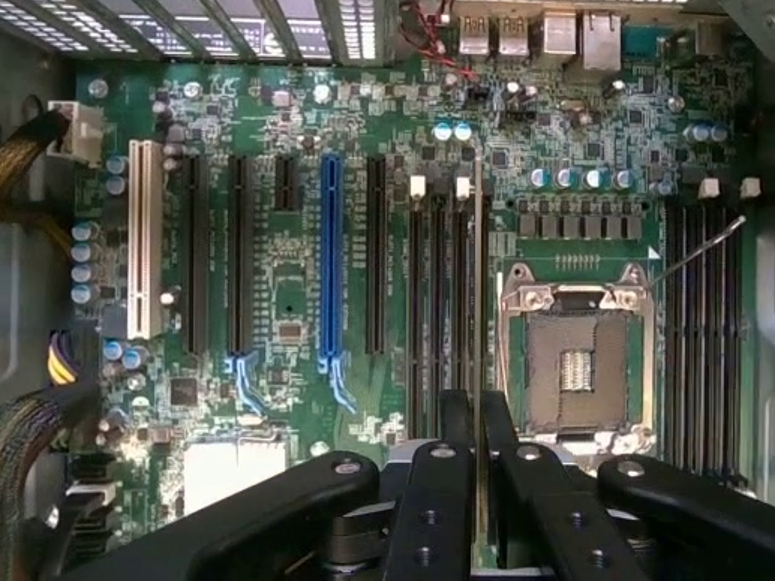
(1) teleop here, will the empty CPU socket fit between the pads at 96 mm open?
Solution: yes
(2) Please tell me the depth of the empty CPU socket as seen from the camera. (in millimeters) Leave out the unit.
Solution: 281
